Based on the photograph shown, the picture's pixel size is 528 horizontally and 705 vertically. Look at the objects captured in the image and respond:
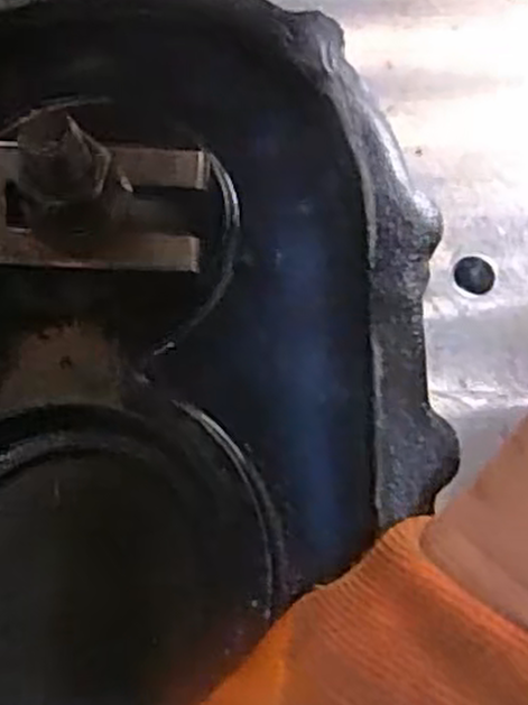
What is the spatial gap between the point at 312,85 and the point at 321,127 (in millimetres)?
16

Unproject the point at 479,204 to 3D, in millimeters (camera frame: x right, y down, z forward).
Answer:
(77, -53, 314)

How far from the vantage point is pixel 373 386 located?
0.823ft

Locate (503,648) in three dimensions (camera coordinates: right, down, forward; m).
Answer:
(0.047, 0.058, 0.177)

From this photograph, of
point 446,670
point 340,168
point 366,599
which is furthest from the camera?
point 340,168

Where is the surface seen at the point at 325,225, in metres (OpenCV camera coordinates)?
(0.019, -0.039, 0.271)

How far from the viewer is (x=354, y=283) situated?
0.26 meters

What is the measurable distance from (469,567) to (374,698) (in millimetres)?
32

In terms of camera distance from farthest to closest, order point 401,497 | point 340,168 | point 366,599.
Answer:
point 340,168 > point 401,497 > point 366,599

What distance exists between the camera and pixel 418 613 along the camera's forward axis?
186 millimetres

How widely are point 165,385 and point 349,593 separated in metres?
0.09

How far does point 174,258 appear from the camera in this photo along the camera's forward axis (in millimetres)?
254

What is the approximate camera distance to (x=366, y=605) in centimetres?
19.6

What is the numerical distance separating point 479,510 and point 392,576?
2.5 centimetres

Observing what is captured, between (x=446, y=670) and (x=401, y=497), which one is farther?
(x=401, y=497)

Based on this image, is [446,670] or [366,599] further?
[366,599]

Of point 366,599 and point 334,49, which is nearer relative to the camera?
point 366,599

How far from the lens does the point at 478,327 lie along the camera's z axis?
0.30m

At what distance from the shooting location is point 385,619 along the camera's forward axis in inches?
7.49

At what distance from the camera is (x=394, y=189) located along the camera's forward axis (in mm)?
272

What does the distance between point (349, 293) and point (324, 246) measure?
0.71 inches

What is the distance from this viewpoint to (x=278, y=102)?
0.29 meters

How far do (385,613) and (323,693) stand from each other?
0.067 ft
